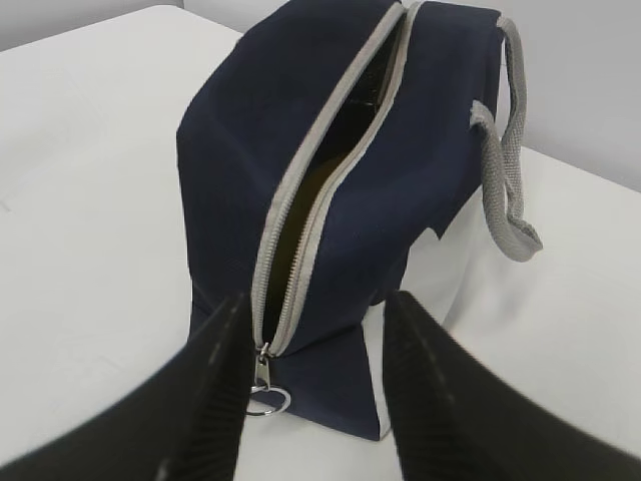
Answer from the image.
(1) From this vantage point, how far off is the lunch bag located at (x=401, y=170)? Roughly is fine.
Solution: The distance between the lens and the lunch bag located at (x=401, y=170) is 0.21 m.
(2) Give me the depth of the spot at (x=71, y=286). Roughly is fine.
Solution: The image puts the spot at (x=71, y=286) at a depth of 0.39 m.
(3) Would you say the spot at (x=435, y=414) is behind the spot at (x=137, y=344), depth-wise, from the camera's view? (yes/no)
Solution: no
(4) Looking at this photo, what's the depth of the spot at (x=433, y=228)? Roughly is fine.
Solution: From where the picture was taken, the spot at (x=433, y=228) is about 0.27 m away.
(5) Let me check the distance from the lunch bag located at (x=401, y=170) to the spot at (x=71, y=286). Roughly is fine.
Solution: Measured point to point, the lunch bag located at (x=401, y=170) and the spot at (x=71, y=286) are 0.30 m apart.
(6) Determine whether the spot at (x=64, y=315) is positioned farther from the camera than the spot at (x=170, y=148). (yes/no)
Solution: no
